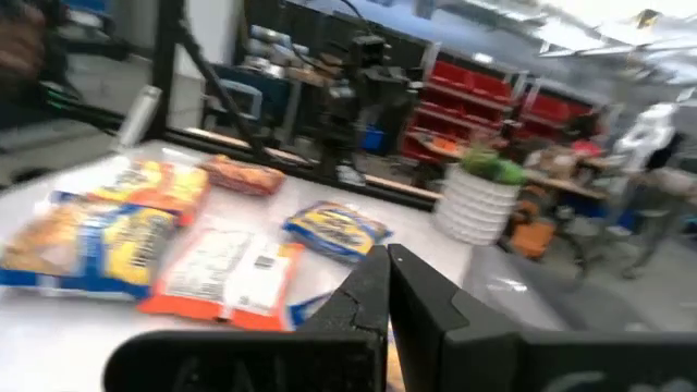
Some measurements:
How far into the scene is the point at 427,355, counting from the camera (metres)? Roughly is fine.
0.07
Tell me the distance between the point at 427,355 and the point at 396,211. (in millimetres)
663
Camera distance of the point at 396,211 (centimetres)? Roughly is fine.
72
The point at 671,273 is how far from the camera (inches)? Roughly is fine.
150
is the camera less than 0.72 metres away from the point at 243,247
Yes.
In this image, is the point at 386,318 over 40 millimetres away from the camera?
Yes.
